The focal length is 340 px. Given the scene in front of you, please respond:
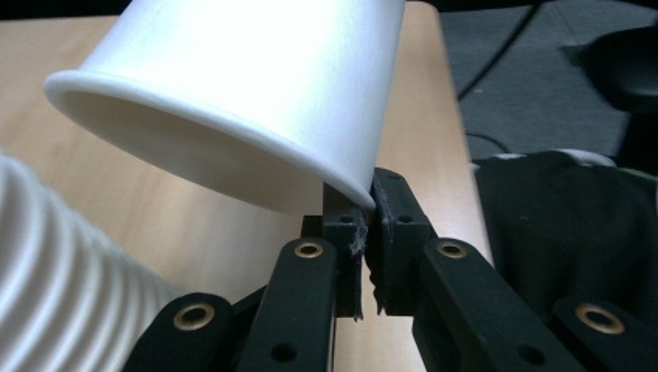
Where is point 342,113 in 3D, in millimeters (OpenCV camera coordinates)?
(3, -17, 81)

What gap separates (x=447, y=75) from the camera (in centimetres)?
31.4

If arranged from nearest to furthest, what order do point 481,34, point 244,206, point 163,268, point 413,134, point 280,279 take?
point 280,279 → point 163,268 → point 244,206 → point 413,134 → point 481,34

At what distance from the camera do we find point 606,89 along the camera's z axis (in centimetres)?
27.2

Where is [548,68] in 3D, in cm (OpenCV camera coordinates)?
(71.6, -38.4, 109.0)

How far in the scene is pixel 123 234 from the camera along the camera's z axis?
0.787 ft

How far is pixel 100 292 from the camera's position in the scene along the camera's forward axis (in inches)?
4.40

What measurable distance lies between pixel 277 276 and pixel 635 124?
1.268ft

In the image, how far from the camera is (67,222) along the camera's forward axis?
0.108 m

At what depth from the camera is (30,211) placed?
0.093 metres

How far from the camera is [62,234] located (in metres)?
0.103

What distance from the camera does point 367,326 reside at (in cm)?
19.1

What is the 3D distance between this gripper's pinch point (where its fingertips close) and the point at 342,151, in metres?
0.037

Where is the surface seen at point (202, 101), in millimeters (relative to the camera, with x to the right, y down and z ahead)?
(-25, -17, 66)

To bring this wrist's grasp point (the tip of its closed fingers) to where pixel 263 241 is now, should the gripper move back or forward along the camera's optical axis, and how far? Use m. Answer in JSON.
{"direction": "forward", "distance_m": 0.114}

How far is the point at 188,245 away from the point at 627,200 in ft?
1.050

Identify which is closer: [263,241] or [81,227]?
[81,227]

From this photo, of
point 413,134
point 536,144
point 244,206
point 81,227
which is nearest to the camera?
point 81,227

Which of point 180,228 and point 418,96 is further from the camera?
point 418,96

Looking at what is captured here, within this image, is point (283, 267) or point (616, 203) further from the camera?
point (616, 203)

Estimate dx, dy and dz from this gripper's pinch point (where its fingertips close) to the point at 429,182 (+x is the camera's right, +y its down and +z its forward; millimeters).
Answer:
(63, -11, 132)

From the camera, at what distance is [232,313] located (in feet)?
0.195

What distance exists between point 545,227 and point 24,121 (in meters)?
0.469

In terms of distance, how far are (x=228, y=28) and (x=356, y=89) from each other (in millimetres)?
33

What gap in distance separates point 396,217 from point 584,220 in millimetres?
235

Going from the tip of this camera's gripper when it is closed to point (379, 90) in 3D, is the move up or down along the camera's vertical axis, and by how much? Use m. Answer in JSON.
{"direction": "up", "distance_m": 0.034}
